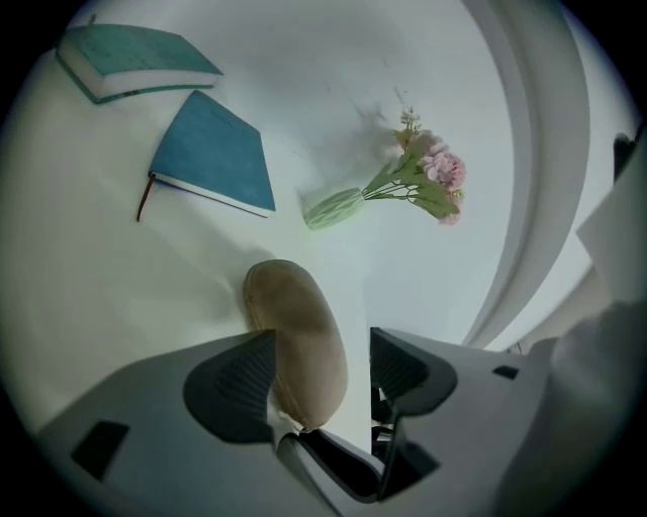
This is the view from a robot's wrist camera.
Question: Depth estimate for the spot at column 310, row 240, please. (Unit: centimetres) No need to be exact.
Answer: 30 cm

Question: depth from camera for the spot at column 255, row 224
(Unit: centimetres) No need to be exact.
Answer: 18 cm

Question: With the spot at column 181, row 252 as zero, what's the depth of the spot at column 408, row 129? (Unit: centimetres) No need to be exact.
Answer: 10 cm

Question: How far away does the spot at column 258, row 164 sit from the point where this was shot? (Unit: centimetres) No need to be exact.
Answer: 21 cm

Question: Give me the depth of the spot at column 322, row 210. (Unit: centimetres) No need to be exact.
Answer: 28 cm

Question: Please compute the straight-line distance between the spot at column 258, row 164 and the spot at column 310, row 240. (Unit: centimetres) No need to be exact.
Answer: 17 cm

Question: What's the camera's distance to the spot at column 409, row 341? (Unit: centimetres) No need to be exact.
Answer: 6 cm

